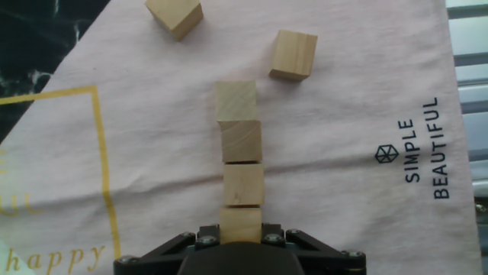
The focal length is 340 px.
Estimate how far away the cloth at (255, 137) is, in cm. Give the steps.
Actual size ≈ 36.8 cm
Opposite edges: (7, 137), (465, 137)
Size in pixels = 465 - 7 = 458 px
Depth = focal length · actual size / size in pixels = 340 · 36.8 / 458 = 27.3 cm
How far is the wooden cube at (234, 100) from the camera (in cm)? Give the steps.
Actual size ≈ 2.9 cm
Opposite edges: (216, 101), (255, 100)
Size in pixels = √((255 - 216)² + (101 - 100)²) = 39 px
Depth = focal length · actual size / size in pixels = 340 · 2.9 / 39 = 25.3 cm
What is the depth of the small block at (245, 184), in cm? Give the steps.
Actual size ≈ 2.9 cm
Opposite edges: (224, 184), (264, 184)
Size in pixels = 264 - 224 = 40 px
Depth = focal length · actual size / size in pixels = 340 · 2.9 / 40 = 24.6 cm
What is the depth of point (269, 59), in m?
0.282
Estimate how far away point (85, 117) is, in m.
0.279
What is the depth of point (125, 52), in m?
0.280
